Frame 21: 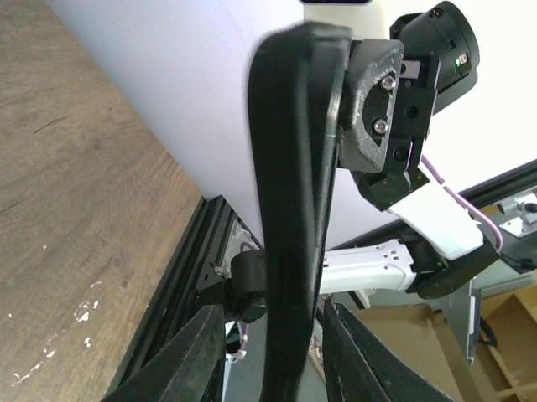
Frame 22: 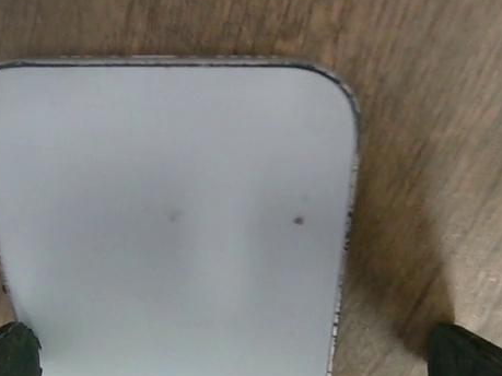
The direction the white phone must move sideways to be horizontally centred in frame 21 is left.
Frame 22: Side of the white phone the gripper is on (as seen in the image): right
